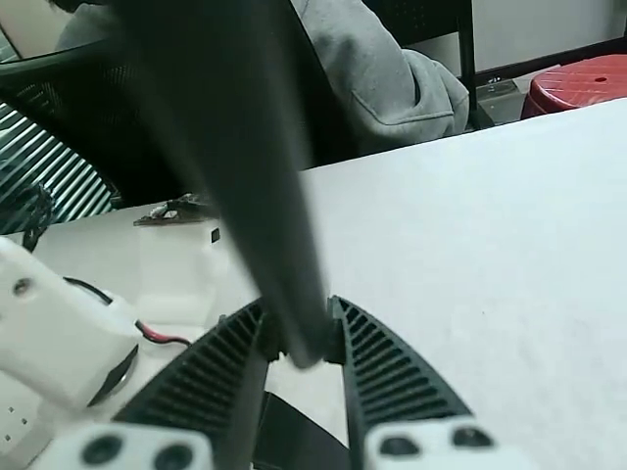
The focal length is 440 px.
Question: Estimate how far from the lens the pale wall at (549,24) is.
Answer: Approx. 138.8 centimetres

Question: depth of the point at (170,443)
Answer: Approx. 7.3 centimetres

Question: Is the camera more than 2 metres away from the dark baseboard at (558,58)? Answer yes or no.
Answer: No

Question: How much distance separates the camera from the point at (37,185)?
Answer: Approx. 77.5 centimetres

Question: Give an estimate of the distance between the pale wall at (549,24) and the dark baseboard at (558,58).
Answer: Approx. 12.0 centimetres

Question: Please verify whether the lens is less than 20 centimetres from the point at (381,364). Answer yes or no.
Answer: Yes

